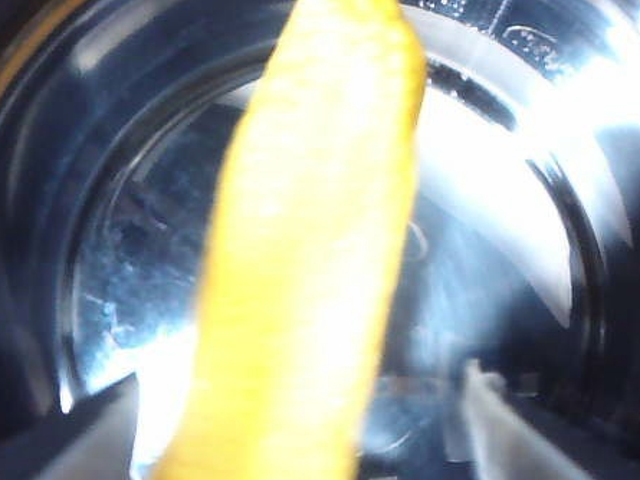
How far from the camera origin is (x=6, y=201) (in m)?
0.145

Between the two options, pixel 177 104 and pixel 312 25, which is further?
pixel 177 104

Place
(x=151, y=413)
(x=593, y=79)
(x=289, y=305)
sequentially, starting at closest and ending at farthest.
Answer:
(x=289, y=305) < (x=593, y=79) < (x=151, y=413)

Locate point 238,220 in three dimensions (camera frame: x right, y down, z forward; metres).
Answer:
(-0.015, -0.004, 0.122)

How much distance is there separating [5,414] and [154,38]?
0.307 feet

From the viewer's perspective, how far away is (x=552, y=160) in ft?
0.537

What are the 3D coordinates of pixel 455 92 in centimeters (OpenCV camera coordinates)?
(3.7, -4.0, 17.8)

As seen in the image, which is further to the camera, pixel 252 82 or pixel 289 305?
pixel 252 82

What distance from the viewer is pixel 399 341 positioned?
0.600 feet

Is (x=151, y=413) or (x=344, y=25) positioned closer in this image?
(x=344, y=25)

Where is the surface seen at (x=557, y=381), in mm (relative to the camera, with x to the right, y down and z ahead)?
(65, 39, 178)

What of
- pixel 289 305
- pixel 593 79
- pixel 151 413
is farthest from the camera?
pixel 151 413

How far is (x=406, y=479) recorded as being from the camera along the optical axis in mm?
180

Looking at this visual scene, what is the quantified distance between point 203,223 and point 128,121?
0.106 feet

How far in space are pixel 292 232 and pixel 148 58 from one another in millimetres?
60

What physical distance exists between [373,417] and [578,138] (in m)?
0.091

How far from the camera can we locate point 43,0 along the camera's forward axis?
0.125m

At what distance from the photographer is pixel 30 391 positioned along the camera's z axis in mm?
158

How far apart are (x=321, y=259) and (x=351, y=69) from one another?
0.119 ft

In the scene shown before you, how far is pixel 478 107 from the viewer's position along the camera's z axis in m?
0.169

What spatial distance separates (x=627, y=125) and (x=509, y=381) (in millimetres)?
74

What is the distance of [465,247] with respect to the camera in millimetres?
181

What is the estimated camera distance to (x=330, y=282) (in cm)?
12.2
